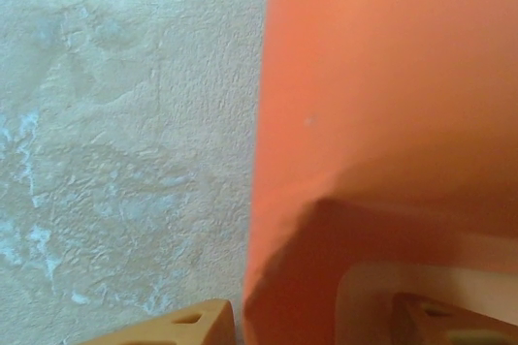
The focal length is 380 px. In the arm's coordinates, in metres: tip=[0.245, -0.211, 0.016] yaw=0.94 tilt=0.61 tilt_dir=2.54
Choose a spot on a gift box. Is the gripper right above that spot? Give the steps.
Gift box: at (364, 334)
Where the gripper would land: (309, 313)
Gap right in the picture ~ 0.014 m
Gap up in the picture ~ -0.006 m
Picture right, in the arm's axes = (cos(yaw), sin(yaw)) = (cos(0.94), sin(0.94)) = (0.590, 0.808)
Picture up, in the arm's axes = (-sin(yaw), cos(yaw)) = (-0.808, 0.590)
Move = gap right * picture right + gap up * picture up = 0.014 * (0.590, 0.808) + (-0.006) * (-0.808, 0.590) = (0.013, 0.008) m
Goal = tip + move = (0.245, -0.211) + (0.013, 0.008) = (0.258, -0.203) m
Distance to move = sqrt(0.013**2 + 0.008**2) = 0.015 m
Lined up (within 0.02 m)? 0.015 < 0.02, so yes
